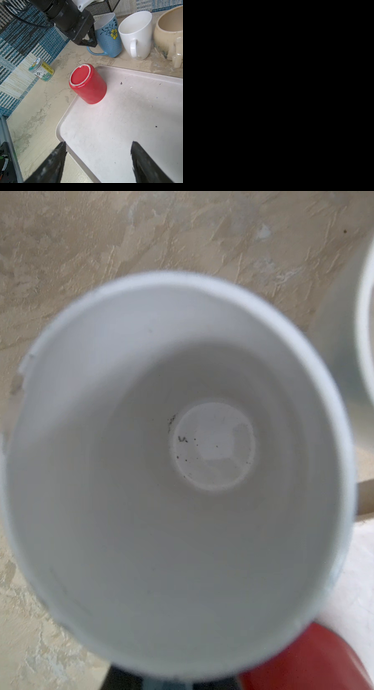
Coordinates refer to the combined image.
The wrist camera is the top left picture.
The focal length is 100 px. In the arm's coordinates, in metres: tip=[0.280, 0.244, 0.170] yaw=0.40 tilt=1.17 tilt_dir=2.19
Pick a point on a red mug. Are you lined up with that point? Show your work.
Red mug: pixel (88, 83)
Spot straight below the gripper: (133, 163)
Offset right in the image ≈ -0.069 m
Offset up in the image ≈ 0.158 m
Image right, in the arm's axes = (cos(yaw), sin(yaw)) = (cos(0.40), sin(0.40)) = (0.921, 0.389)
Image up, in the arm's axes = (-sin(yaw), cos(yaw)) = (-0.389, 0.921)
Move = offset right × image right + offset up × image up = -0.069 × (0.921, 0.389) + 0.158 × (-0.389, 0.921) = (-0.125, 0.119) m
Target = tip + move = (0.280, 0.244) + (-0.125, 0.119) = (0.155, 0.363) m
Length of the move = √((-0.125)² + 0.119²) = 0.173 m
Lined up (within 0.02 m)? 0.173 ≥ 0.02, so no
